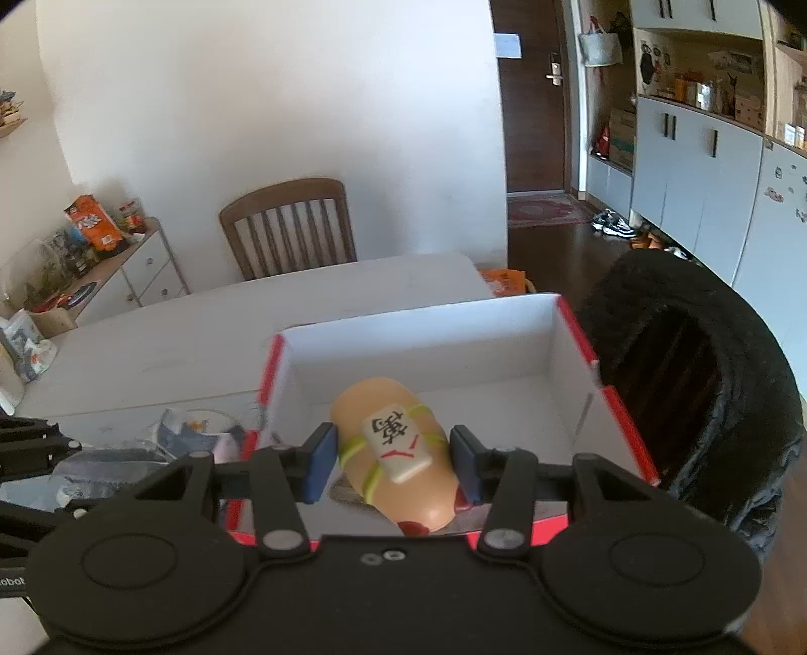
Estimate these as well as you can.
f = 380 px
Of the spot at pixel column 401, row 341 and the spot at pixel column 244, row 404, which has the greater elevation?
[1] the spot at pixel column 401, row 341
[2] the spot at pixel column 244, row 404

[1]

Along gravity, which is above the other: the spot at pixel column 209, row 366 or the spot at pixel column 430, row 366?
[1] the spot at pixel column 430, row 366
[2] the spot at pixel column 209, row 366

[1]

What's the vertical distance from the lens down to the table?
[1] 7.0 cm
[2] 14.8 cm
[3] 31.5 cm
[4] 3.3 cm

[3]

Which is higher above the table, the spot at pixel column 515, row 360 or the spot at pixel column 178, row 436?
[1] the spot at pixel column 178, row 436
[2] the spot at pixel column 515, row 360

[1]

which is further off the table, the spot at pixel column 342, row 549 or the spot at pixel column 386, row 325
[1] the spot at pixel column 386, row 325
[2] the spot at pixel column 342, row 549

[2]

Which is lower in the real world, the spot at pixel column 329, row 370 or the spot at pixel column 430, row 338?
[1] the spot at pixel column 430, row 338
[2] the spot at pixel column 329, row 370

[2]

